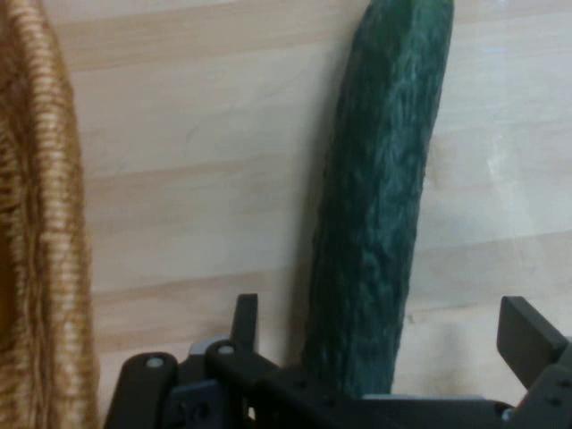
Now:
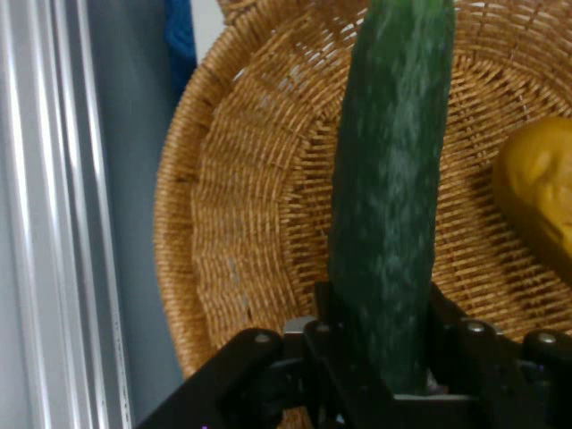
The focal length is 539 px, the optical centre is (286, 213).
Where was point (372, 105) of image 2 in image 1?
moved
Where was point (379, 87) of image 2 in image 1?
moved
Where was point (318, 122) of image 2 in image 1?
out of view
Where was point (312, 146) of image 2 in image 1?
out of view
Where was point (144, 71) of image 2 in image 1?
out of view
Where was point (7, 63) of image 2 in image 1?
out of view
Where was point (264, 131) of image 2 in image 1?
out of view
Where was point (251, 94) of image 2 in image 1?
out of view
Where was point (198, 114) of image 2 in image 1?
out of view
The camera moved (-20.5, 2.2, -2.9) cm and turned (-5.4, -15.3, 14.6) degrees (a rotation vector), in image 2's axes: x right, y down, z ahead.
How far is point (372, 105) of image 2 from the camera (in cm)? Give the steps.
Same point in image 1: it moved, so can't triangulate
Depth by eye ≈ 14.5 cm
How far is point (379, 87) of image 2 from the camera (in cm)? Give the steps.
Same point in image 1: it moved, so can't triangulate
Depth by eye ≈ 14.4 cm
